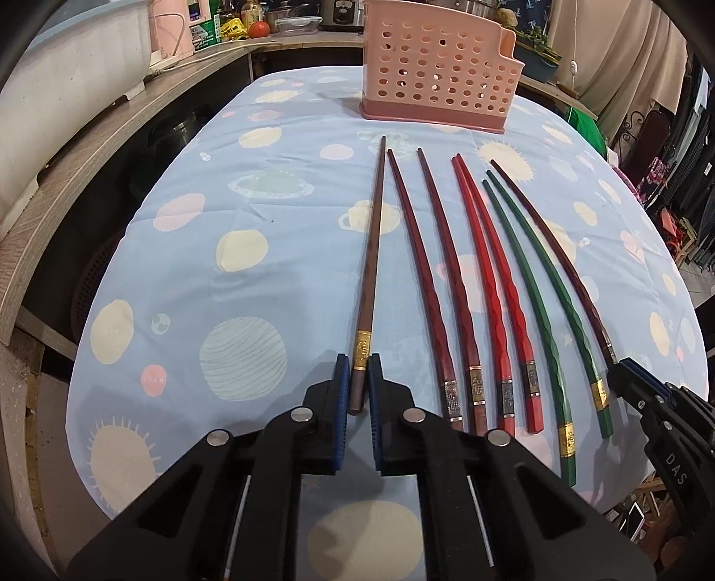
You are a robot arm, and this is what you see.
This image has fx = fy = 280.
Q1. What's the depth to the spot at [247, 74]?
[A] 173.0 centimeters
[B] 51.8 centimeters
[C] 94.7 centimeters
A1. B

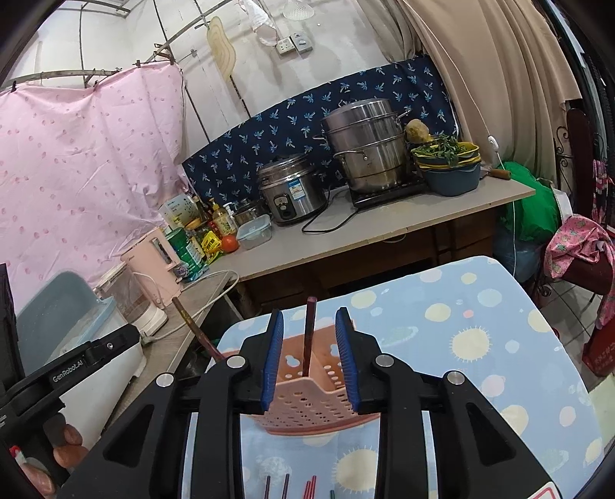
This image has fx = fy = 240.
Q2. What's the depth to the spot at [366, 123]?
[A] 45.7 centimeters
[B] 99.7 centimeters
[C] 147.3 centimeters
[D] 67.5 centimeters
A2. D

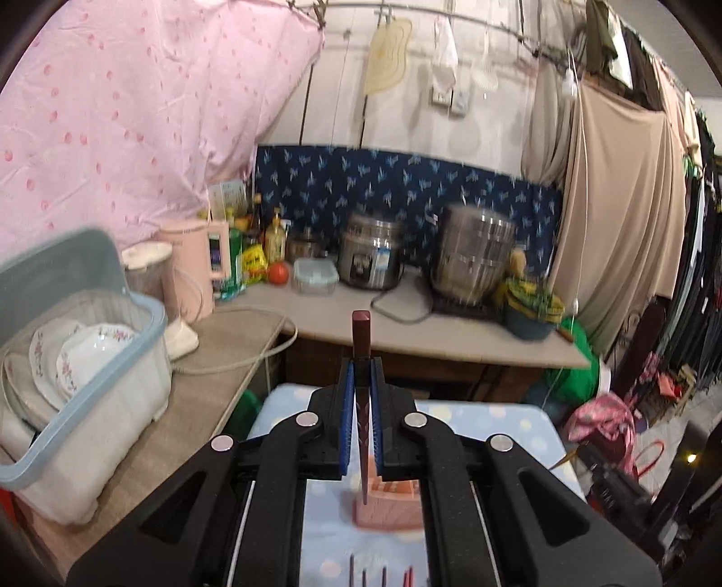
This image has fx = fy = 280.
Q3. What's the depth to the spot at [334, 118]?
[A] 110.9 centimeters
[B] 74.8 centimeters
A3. A

